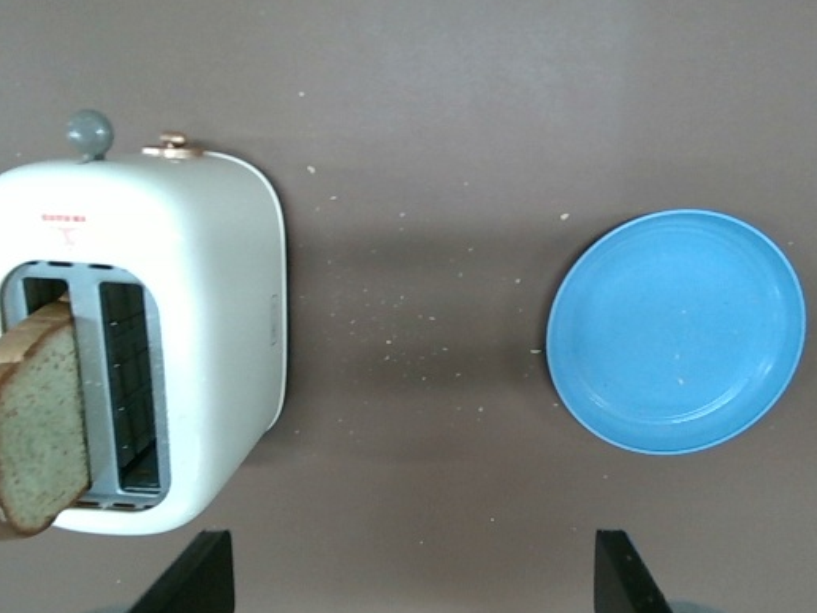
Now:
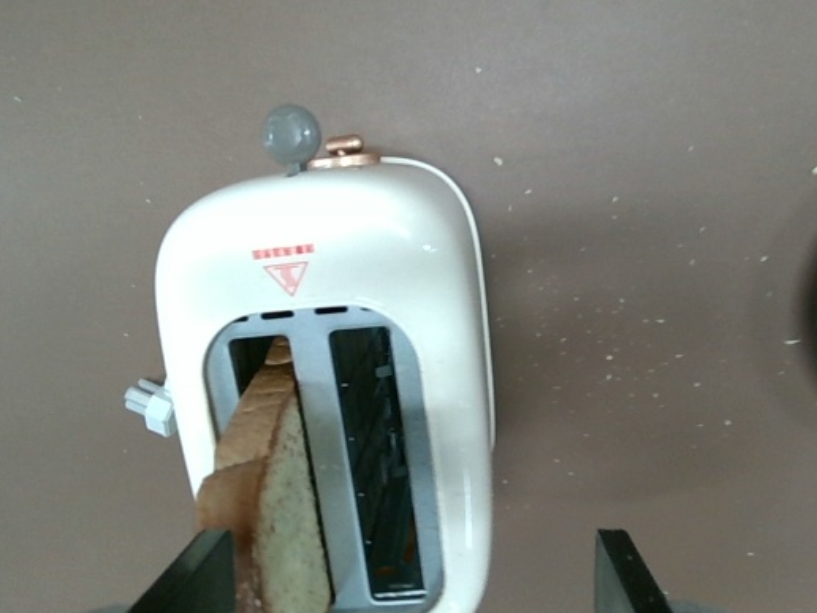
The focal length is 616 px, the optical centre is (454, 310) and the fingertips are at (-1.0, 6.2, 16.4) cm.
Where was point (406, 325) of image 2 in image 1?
[151, 286]
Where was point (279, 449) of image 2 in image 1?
[38, 359]
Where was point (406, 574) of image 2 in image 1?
[150, 475]
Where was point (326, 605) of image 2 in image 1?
[80, 488]
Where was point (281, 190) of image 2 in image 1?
[70, 174]
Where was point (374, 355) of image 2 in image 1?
[137, 305]
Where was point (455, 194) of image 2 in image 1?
[267, 191]
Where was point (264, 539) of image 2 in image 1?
[1, 417]
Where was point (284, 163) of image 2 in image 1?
[81, 152]
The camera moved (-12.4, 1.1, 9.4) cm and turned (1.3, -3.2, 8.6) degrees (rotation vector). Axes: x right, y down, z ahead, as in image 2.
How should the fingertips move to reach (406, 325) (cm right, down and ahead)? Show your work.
Same point in image 1: (151, 286)
Lens distortion: small
Without the rotation = (151, 286) rotated by (-1.3, 3.2, -8.6) degrees = (193, 342)
Disparity in x = 193 - 406 = -213 px
Pixels from centre = 193 - 454 = -261 px
Depth = (focal length * move right - pixels from centre * move ahead) / disparity = (616 * (-12.4) - (-261) * 9.4) / (-213) = (-7638.4 - (-2453.4)) / (-213) = -5185 / (-213) = 24.3 cm
Right of the camera = (x - centre x) * depth / focal length = (406 - 454) * 24.3 / 616 = -1.9 cm
Down from the camera = (y - centre y) * depth / focal length = (325 - 310) * 24.3 / 616 = 0.6 cm
From the fingertips = (right, down, depth) - fingertips = (-1.9, 0.6, 24.3) - (-1.0, 6.2, 16.4) = (-0.9, -5.6, 7.9) cm
Between the fingers? no
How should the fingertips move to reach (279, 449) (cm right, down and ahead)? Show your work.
Same point in image 1: (38, 359)
Lens distortion: small
Without the rotation = (38, 359) rotated by (-1.3, 3.2, -8.6) degrees = (97, 428)
Disparity in x = 97 - 279 = -182 px
Pixels from centre = 97 - 454 = -357 px
Depth = (focal length * move right - pixels from centre * move ahead) / disparity = (616 * (-12.4) - (-357) * 9.4) / (-182) = (-7638.4 - (-3355.8)) / (-182) = -4282.6 / (-182) = 23.5 cm
Right of the camera = (x - centre x) * depth / focal length = (279 - 454) * 23.5 / 616 = -6.7 cm
Down from the camera = (y - centre y) * depth / focal length = (449 - 310) * 23.5 / 616 = 5.3 cm
From the fingertips = (right, down, depth) - fingertips = (-6.7, 5.3, 23.5) - (-1.0, 6.2, 16.4) = (-5.7, -0.9, 7.1) cm
Between the fingers? no
